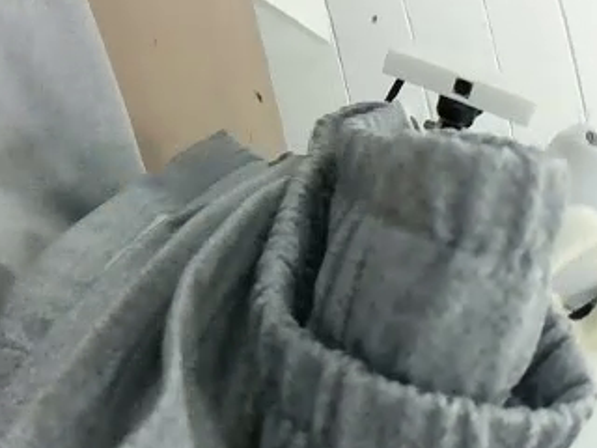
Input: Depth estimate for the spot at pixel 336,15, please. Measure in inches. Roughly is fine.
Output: 62 inches
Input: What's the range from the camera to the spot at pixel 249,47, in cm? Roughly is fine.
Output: 69 centimetres
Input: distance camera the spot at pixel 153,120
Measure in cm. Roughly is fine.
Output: 43 centimetres
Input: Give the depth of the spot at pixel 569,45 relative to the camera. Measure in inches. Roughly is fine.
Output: 60 inches
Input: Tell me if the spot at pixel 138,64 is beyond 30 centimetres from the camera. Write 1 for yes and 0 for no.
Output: 1
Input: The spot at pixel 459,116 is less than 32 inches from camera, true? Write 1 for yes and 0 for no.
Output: 1
